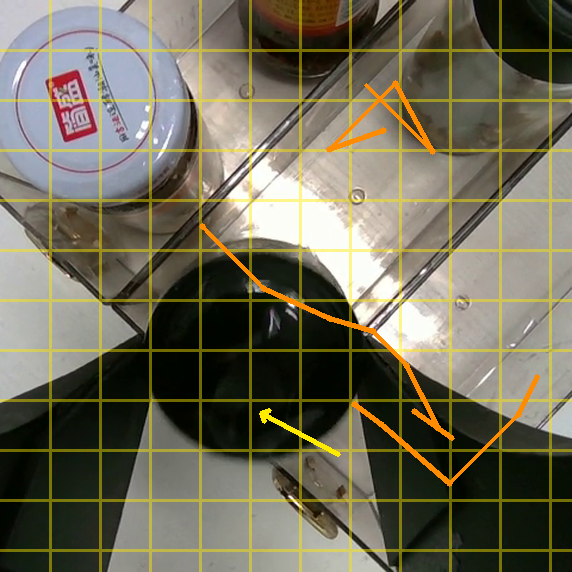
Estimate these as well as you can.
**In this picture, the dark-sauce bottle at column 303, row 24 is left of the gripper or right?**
right

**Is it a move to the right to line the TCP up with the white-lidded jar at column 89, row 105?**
No

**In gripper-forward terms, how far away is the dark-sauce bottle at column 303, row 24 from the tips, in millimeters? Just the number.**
118

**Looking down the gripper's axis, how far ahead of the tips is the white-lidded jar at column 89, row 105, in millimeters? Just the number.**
54

